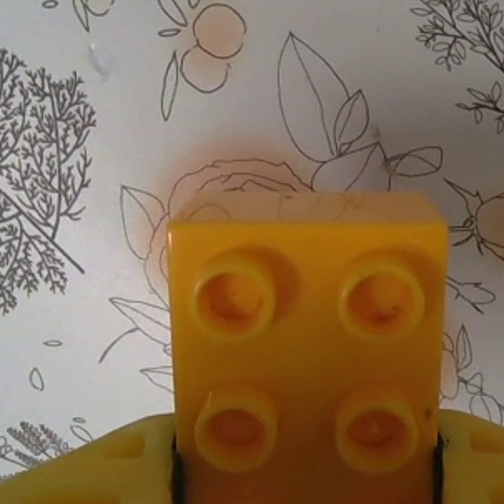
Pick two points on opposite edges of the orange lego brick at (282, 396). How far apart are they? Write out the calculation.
Physical size ≈ 3.3 cm
Endpoints: (175, 396), (438, 396)
Apparent size = 438 − 175 = 263 px
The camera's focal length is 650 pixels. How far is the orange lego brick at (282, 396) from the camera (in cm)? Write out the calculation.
Distance from the camera = focal length × physical size / apparent size = 650 × 3.3 / 263 = 8.2 cm
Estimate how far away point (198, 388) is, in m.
0.082
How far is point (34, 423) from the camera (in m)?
0.146
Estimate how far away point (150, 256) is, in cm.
13.7
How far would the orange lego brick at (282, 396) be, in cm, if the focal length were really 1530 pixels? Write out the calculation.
Distance from the camera = focal length × physical size / apparent size = 1530 × 3.3 / 263 = 19.2 cm
